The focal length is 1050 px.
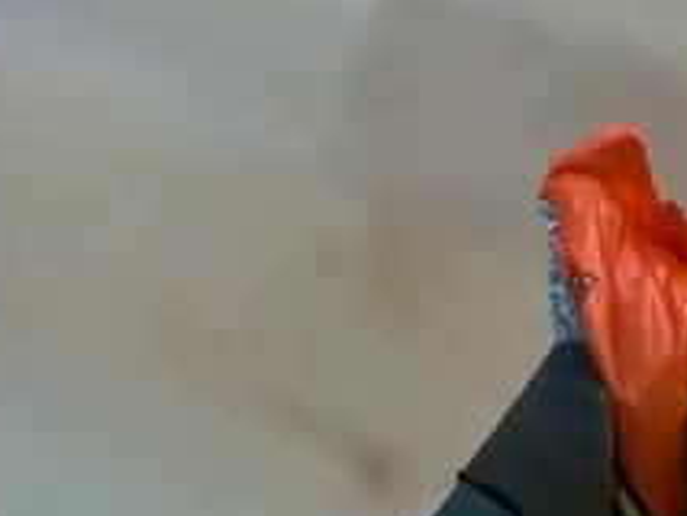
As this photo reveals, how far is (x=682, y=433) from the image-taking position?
0.089 meters

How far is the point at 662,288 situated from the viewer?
9.7 cm

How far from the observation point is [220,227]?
0.687 ft

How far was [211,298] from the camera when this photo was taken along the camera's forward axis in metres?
0.212

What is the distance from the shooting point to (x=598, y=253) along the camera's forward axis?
10.1 cm

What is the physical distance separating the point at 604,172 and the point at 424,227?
0.093m

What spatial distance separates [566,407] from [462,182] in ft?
0.366

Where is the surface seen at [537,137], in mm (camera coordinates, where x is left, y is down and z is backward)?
(-36, -22, -191)

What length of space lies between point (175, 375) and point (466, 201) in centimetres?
6.7

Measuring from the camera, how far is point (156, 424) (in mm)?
219

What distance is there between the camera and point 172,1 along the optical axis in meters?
0.206

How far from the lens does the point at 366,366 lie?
20.6cm

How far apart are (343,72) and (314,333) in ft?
0.164

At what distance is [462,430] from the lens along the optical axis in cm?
20.3

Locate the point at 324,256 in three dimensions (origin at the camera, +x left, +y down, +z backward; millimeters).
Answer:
(2, 0, -205)

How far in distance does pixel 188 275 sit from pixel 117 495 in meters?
0.047

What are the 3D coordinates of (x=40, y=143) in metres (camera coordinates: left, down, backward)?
(0.056, -0.022, -0.217)

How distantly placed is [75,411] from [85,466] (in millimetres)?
11
